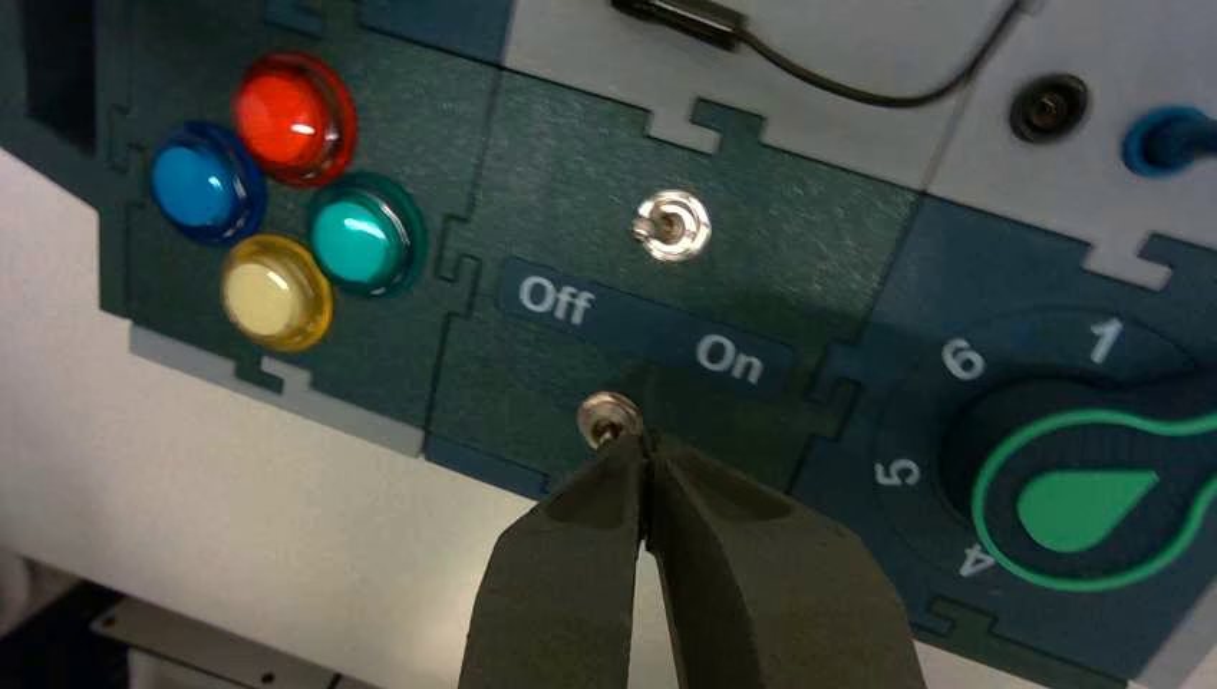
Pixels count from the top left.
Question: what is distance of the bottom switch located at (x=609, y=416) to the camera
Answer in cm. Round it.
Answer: 16cm

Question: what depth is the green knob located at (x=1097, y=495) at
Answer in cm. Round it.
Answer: 13cm

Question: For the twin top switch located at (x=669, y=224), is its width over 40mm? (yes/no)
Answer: no

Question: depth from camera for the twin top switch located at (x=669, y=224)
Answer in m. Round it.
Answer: 0.15m

